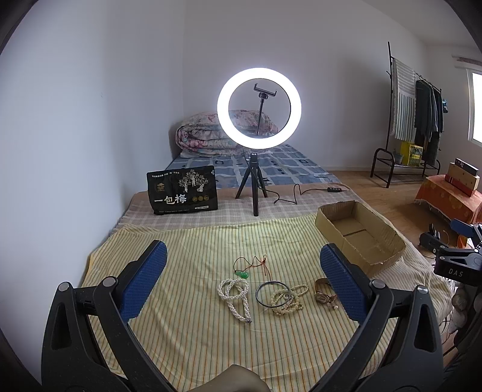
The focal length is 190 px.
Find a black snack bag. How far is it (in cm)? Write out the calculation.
Pixel: (174, 191)
Endpoints: (180, 168), (184, 212)
Size in pixels = √((184 - 180)² + (212 - 168)²) = 44 px
Physical size ≈ 14.7 cm
Distance = focal length × physical size / size in pixels = 190 × 14.7 / 44 = 63.5 cm
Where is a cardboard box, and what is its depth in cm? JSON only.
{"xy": [370, 244], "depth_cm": 42.5}
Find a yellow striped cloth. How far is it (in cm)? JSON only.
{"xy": [189, 332], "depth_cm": 24.7}
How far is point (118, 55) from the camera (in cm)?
42.9
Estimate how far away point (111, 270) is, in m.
0.344
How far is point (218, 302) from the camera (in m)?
0.313
